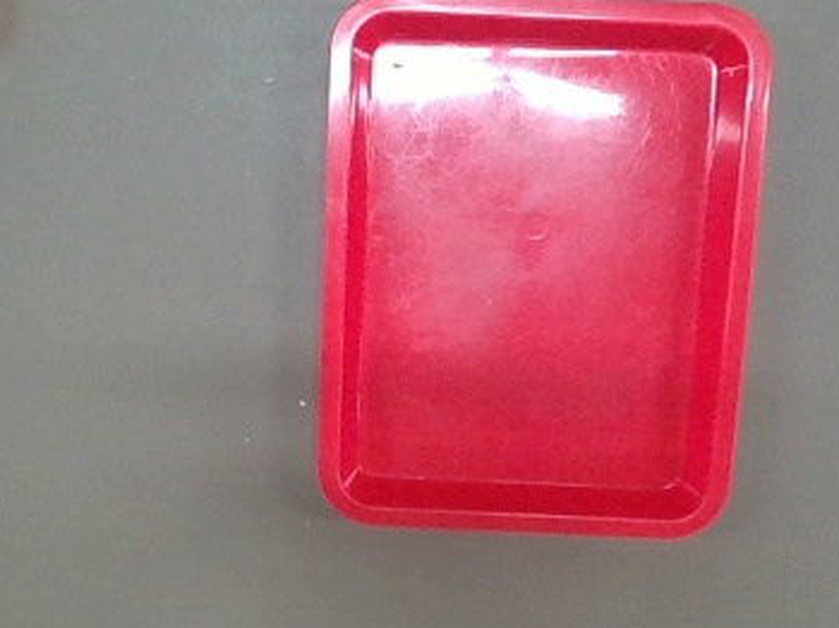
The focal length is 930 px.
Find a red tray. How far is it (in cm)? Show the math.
Position in the image: (547, 159)
Endpoints: (328, 256), (749, 273)
Apparent span = √((749 - 328)² + (273 - 256)²) = 421 px
Physical span ≈ 25.7 cm
Distance = focal length · physical span / apparent span = 930 · 25.7 / 421 = 56.8 cm
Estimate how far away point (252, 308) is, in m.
0.613
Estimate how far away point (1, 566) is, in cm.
64.5
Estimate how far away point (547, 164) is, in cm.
59.0
